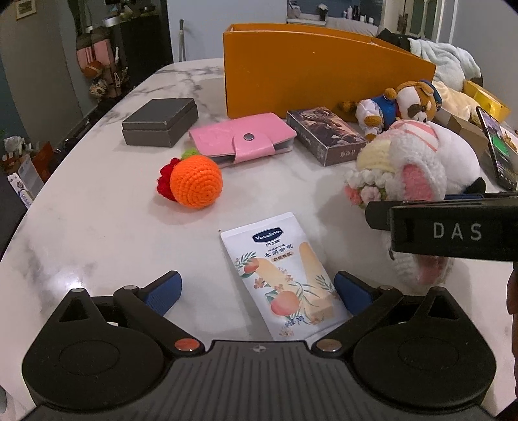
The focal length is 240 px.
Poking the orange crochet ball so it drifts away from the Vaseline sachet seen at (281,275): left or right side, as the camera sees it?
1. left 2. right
2
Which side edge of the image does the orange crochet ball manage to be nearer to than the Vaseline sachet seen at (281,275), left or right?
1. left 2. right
1
